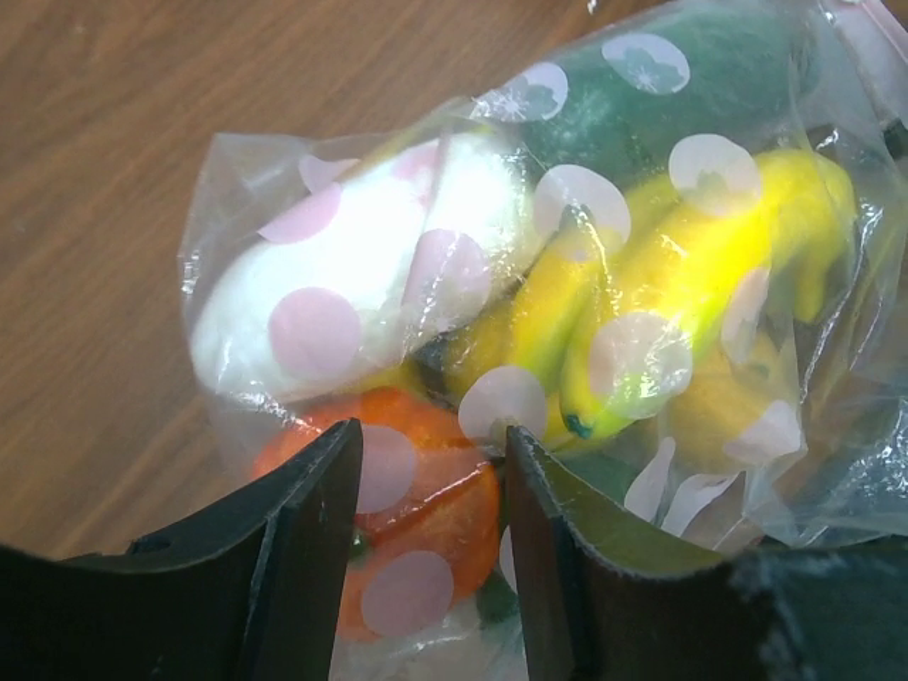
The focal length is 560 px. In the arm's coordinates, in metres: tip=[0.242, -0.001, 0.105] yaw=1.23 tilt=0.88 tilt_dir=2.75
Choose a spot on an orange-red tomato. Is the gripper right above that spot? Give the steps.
Orange-red tomato: pixel (446, 514)
Going straight down, the gripper lands at: (432, 436)
Gap right in the picture ≈ 0.004 m
Gap up in the picture ≈ -0.020 m
Picture right, in the arm's axes = (cos(yaw), sin(yaw)) = (cos(1.23), sin(1.23)) = (0.334, 0.942)
Picture up, in the arm's axes = (-sin(yaw), cos(yaw)) = (-0.942, 0.334)
Move = gap right × picture right + gap up × picture up = 0.004 × (0.334, 0.942) + (-0.020) × (-0.942, 0.334) = (0.020, -0.003) m
Target = tip + move = (0.242, -0.001) + (0.020, -0.003) = (0.262, -0.004) m
Length of the move = √(0.020² + (-0.003)²) = 0.02022 m
Lined up (within 0.02 m)? 0.02022 ≥ 0.02, so no
